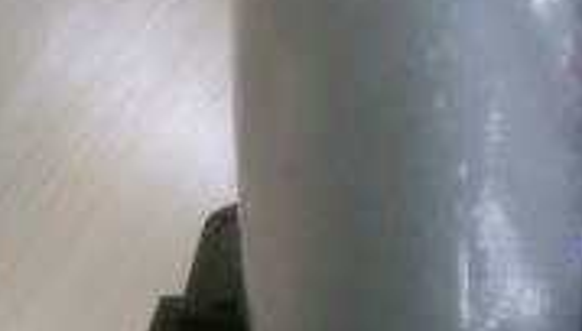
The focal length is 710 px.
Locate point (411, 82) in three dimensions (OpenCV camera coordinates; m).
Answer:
(0.010, -0.007, 0.062)

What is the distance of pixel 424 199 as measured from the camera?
6.3cm

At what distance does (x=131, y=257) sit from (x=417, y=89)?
406 millimetres

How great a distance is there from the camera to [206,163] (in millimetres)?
462

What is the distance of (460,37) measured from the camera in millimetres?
62

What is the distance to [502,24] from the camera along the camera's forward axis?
6.3cm

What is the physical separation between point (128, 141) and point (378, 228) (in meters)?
0.305

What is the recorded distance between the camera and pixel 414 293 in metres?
0.063

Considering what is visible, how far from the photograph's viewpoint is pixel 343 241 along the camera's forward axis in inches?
2.53

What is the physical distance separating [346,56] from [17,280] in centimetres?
31.7

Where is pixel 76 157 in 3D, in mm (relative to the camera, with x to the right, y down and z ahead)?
(-98, -3, 323)

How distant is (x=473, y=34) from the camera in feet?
0.205

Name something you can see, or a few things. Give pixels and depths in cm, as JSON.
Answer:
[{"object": "bag", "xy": [414, 147], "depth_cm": 6.3}]

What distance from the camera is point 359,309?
0.211ft
